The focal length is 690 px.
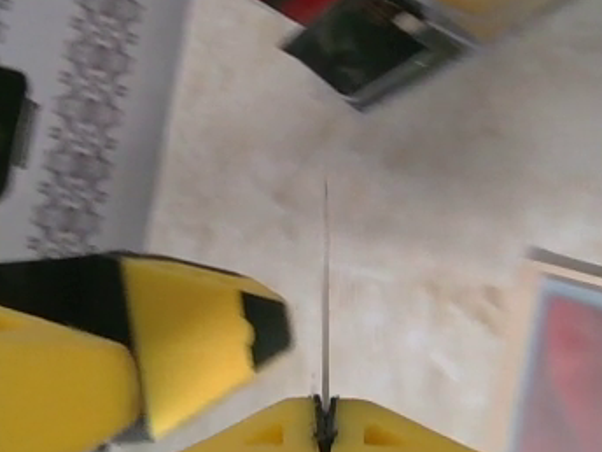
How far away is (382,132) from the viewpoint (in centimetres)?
37.1

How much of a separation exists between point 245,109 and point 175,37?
0.286 metres

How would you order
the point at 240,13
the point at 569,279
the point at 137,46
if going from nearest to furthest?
the point at 569,279 → the point at 240,13 → the point at 137,46

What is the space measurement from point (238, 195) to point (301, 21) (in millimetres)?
190

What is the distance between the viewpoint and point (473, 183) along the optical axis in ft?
0.993

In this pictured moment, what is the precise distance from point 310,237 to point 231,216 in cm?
12.7

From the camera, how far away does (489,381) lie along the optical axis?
28.0 centimetres

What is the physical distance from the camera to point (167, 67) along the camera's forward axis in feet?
2.558

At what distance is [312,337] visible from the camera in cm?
40.5

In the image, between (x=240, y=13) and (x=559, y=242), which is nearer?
(x=559, y=242)

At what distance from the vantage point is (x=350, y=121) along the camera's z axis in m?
0.400

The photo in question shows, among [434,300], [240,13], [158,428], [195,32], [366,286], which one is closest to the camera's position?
[158,428]

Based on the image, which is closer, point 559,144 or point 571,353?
point 571,353

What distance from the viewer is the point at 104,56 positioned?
747mm

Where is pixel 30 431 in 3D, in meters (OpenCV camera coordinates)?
(-0.049, 0.037, 0.128)

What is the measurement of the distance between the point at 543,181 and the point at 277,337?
130mm

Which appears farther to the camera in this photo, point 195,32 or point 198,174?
point 195,32

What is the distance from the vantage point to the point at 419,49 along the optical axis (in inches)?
12.79

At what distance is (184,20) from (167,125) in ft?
0.459

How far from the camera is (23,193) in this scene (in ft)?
2.383

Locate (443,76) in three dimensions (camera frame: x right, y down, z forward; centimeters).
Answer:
(7.0, -7.3, 33.0)

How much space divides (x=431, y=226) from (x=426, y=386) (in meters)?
0.073

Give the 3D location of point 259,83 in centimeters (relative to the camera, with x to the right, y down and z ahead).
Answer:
(-3.1, -11.0, 52.5)
